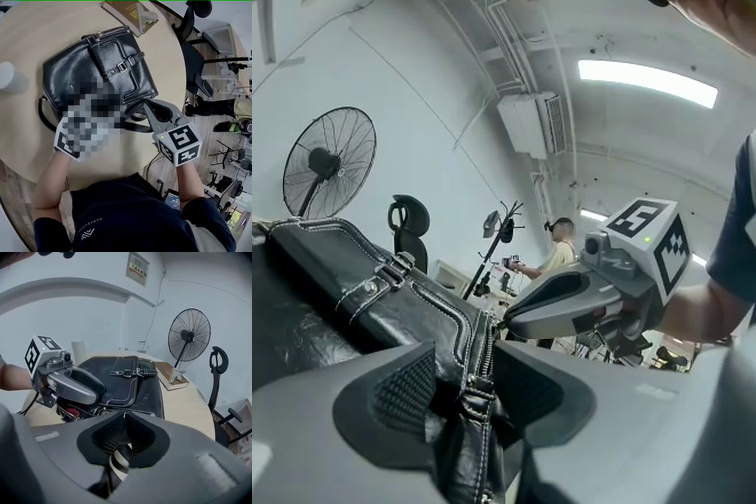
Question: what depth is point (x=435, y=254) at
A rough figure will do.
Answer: About 7 ft.

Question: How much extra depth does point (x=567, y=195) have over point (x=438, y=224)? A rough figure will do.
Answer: About 6 ft.

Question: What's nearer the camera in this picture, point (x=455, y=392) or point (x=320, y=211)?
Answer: Point (x=455, y=392).

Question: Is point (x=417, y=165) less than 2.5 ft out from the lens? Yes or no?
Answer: No.

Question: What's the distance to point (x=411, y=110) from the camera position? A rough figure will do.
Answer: About 4 ft.

